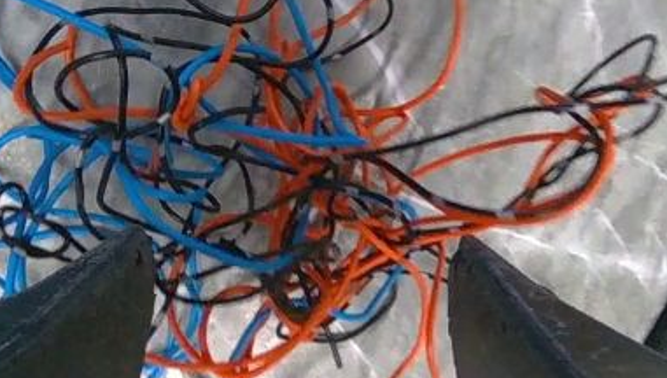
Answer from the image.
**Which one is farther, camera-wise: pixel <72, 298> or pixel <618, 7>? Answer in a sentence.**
I think pixel <618, 7>.

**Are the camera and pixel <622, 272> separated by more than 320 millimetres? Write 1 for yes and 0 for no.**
0

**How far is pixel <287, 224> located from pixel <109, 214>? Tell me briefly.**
Around 47 millimetres.

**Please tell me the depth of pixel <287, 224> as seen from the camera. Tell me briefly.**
Approximately 196 millimetres.

